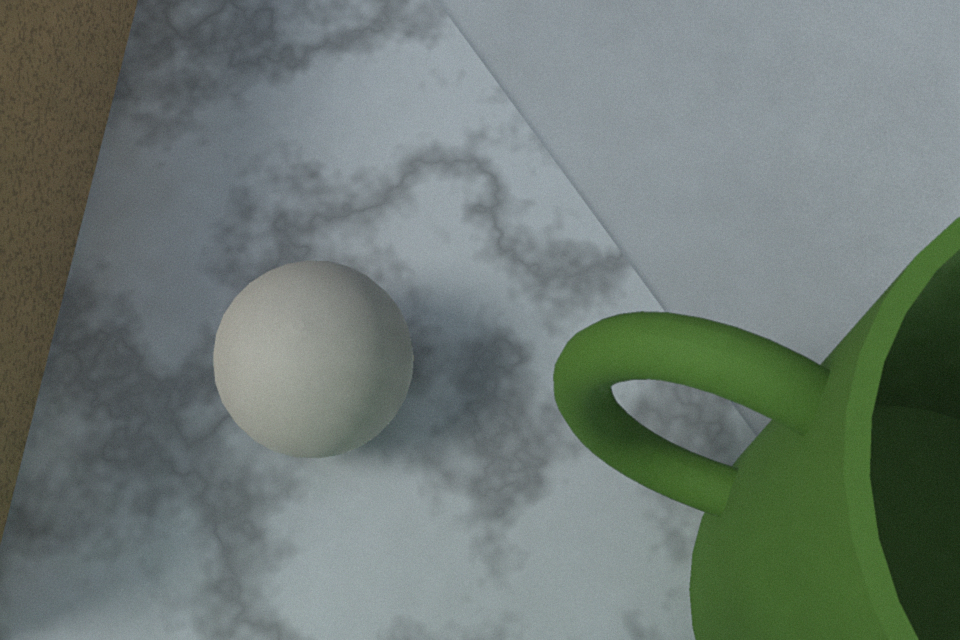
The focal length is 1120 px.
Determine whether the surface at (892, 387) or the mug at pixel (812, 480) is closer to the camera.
The mug at pixel (812, 480) is the nearer one.
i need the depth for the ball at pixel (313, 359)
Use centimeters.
Depth: 20.9 cm.
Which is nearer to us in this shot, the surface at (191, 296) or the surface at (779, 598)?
The nearer one is the surface at (779, 598).
